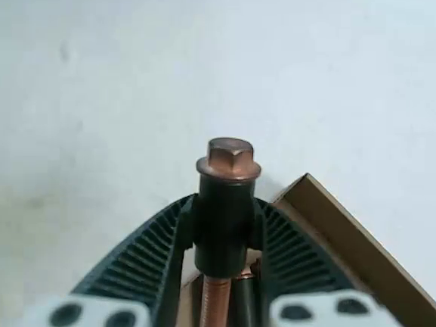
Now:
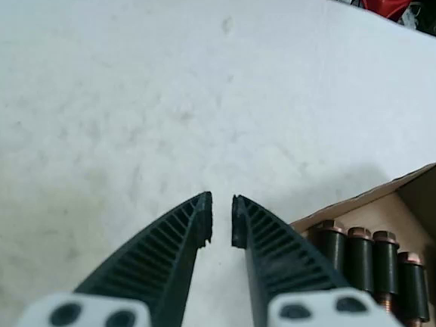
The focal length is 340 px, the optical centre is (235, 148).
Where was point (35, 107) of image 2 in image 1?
out of view
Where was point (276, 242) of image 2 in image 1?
on the gripper
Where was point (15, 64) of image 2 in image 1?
out of view
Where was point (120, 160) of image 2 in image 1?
out of view
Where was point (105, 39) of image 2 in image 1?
out of view
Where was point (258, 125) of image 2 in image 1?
[122, 167]
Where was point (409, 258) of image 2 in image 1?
hidden
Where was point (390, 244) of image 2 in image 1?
hidden
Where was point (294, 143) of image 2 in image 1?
[168, 173]
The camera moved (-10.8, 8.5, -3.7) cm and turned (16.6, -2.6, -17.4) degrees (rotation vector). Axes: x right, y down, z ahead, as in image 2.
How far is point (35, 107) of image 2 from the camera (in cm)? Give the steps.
In image 1: out of view, so can't triangulate
Depth by eye ~ 24.8 cm
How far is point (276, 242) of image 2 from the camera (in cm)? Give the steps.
In image 1: it moves with the camera, so can't triangulate
Depth by eye ~ 10.0 cm
